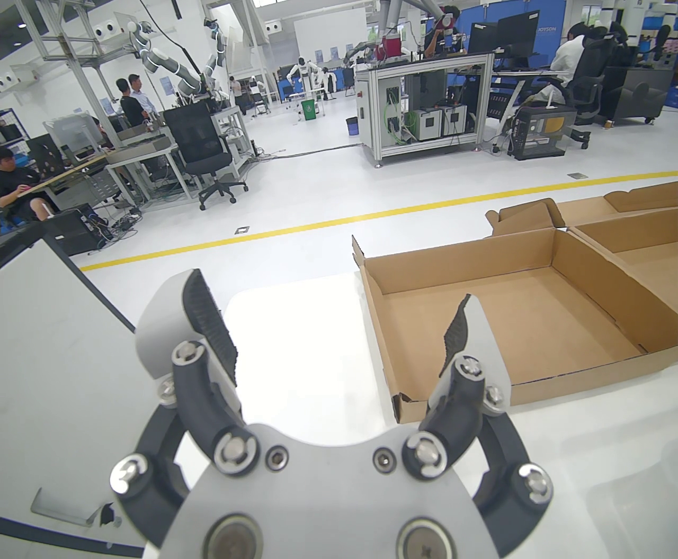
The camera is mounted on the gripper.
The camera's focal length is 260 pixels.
What is the depth value of the spot at pixel (315, 20)? Tell me briefly.
Answer:
Roughly 4.87 m.
Give the depth of the spot at pixel (277, 282) relative to the camera. Tell me briefly.
Answer:
Roughly 1.69 m.
Of the spot at pixel (376, 192) and the spot at pixel (369, 168), is the latter farther from the camera? Reply YES or NO.
Answer:
YES
Looking at this photo, what's the depth of the spot at pixel (88, 198)? Tell me briefly.
Answer:
Somewhere near 3.09 m.
